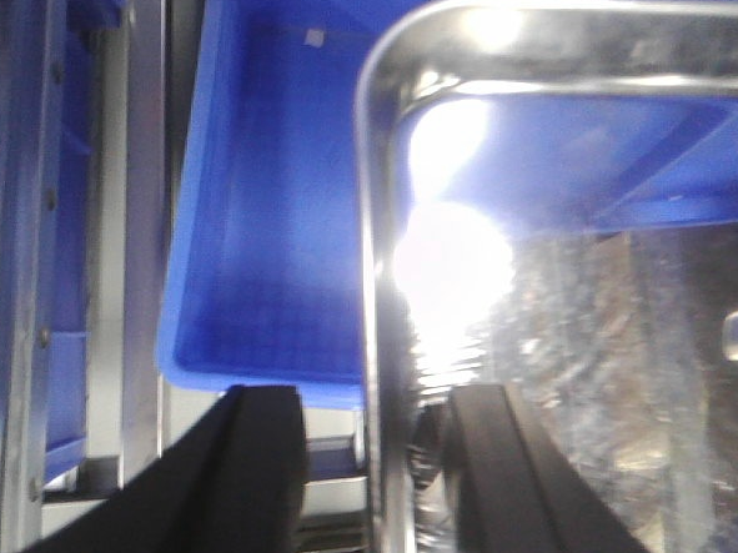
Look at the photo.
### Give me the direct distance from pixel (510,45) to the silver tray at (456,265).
~64 mm.

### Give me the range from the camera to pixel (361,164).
~137 mm.

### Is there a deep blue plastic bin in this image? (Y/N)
Y.

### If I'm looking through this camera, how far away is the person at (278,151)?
I can't answer that: there isn't a person in the photo.

